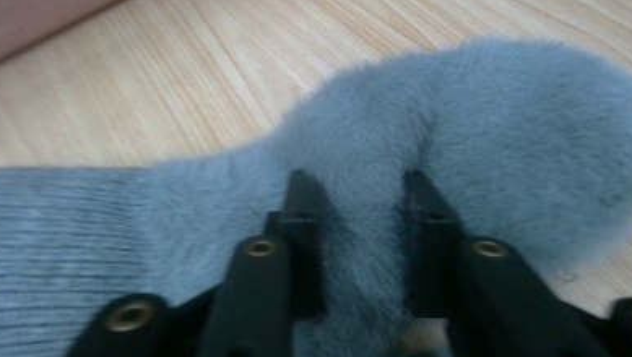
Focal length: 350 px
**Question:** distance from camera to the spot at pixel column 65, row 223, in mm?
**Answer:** 103

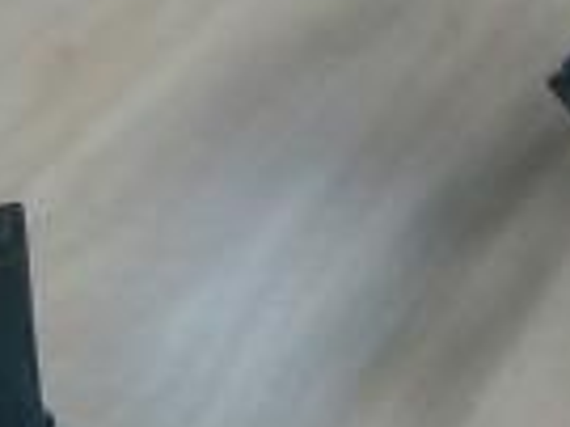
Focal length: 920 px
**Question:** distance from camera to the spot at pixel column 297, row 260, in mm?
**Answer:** 251

